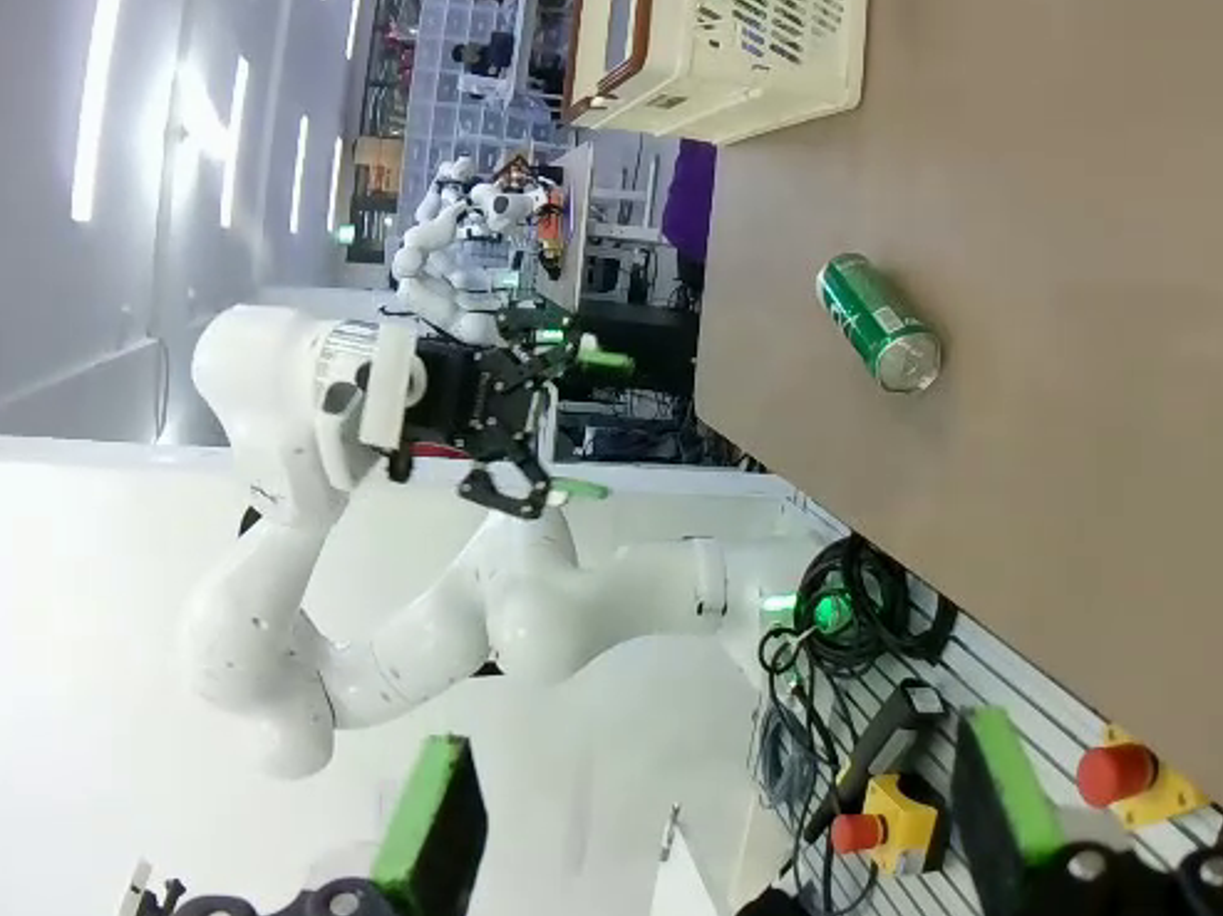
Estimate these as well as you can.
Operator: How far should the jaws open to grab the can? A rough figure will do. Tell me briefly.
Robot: Approximately 2 in.
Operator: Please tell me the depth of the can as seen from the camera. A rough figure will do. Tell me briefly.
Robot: Approximately 24 in.
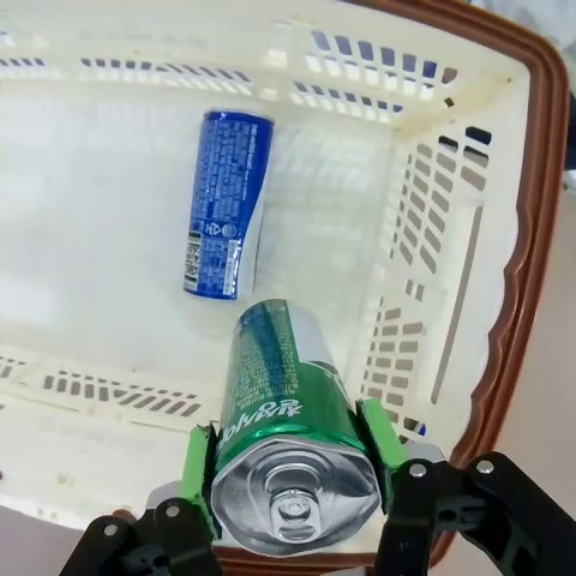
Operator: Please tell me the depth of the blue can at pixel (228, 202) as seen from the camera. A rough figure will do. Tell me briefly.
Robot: Approximately 11 in.
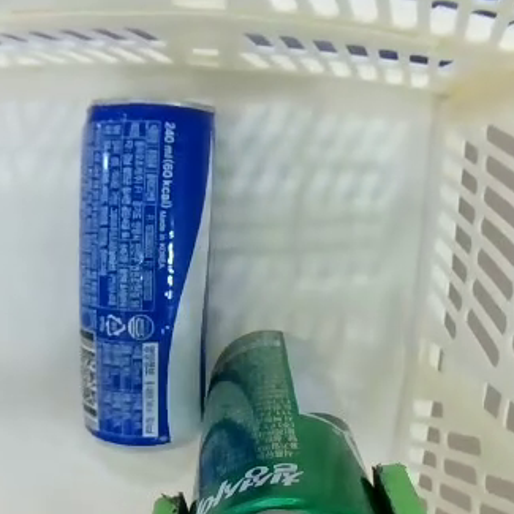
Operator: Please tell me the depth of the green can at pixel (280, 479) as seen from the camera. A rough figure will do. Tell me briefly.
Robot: Approximately 5 in.
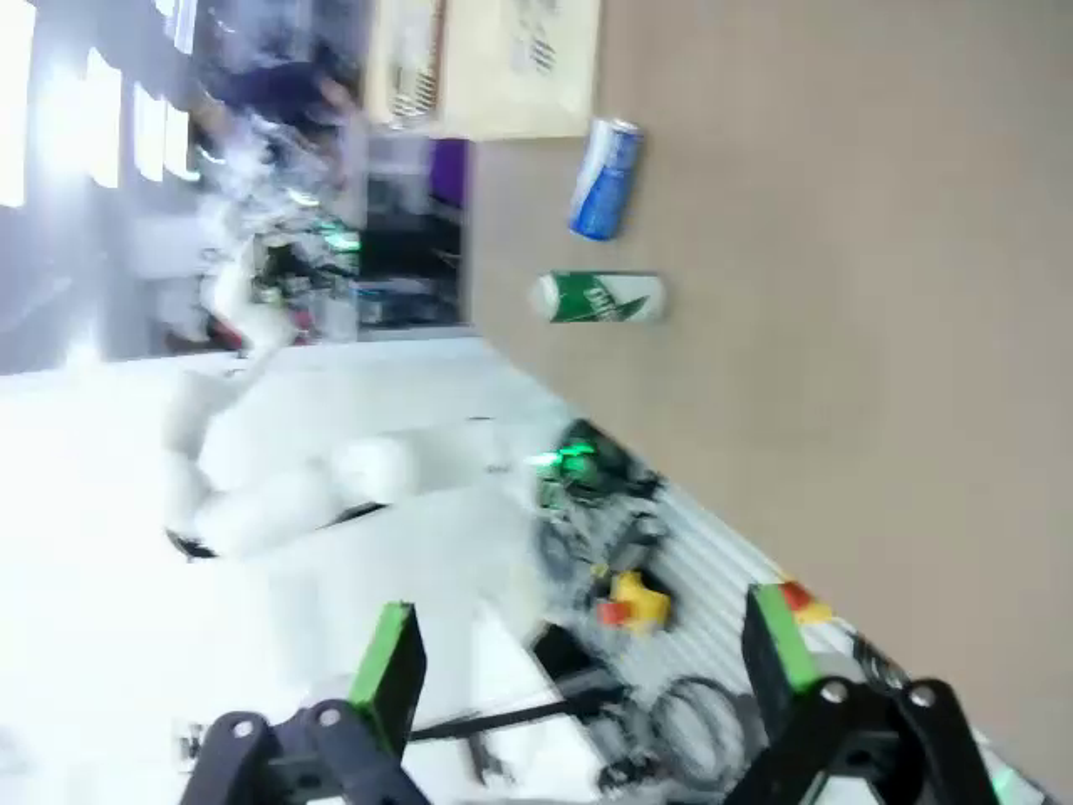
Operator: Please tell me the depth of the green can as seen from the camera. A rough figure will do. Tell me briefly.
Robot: Approximately 23 in.
